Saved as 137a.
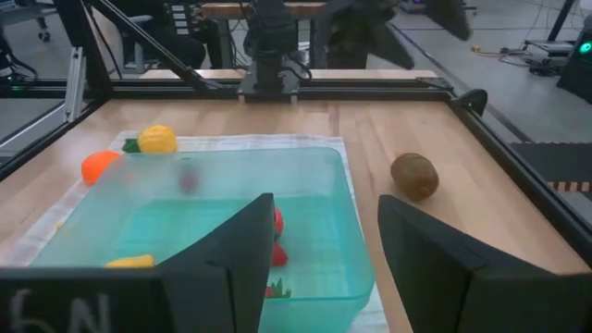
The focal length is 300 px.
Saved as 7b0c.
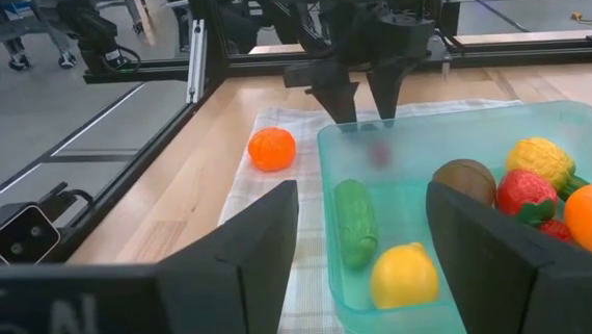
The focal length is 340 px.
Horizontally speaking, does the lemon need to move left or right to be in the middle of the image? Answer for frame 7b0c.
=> left
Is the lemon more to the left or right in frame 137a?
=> left
